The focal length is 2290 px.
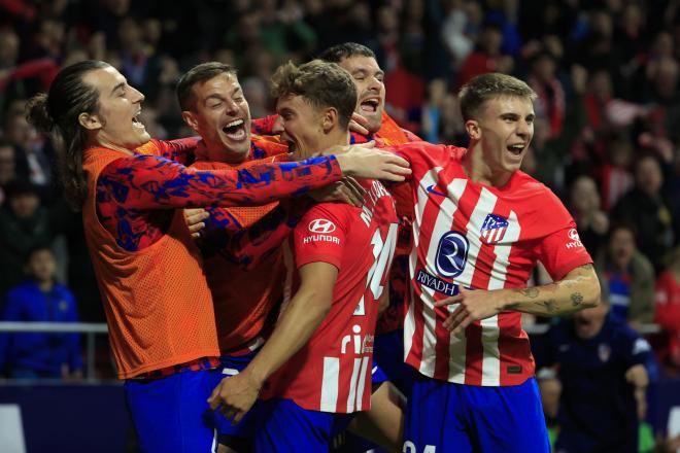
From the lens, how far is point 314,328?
941 cm

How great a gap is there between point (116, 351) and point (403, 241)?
226cm

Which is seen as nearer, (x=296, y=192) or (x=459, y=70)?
(x=296, y=192)

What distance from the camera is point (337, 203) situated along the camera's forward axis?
994 centimetres

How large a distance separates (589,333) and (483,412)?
6.67 meters

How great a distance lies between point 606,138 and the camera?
27.6 meters

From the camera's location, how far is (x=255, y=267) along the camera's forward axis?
34.9ft

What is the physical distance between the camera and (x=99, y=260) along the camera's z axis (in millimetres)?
9992

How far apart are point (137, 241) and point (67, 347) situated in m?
8.56

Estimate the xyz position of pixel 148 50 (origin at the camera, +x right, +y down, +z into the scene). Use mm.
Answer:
(-2034, -1870, 24359)

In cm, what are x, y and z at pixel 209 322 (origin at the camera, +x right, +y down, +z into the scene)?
(-57, 42, 1006)

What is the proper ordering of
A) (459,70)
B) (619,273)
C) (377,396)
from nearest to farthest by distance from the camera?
(377,396) → (619,273) → (459,70)

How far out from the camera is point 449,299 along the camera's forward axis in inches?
389

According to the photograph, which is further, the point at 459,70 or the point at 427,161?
the point at 459,70

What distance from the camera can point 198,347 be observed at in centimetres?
988

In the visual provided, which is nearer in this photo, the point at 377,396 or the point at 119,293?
the point at 119,293

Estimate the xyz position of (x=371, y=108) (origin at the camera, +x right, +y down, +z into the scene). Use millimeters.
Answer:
(167, -629, 12195)

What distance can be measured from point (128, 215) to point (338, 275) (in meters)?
0.94

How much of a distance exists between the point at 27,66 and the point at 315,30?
17.8ft

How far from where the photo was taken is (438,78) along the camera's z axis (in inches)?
1067

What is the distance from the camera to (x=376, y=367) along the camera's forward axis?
12.0 m

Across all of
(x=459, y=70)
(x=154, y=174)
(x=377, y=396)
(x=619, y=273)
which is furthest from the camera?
(x=459, y=70)

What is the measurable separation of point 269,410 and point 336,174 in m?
1.07
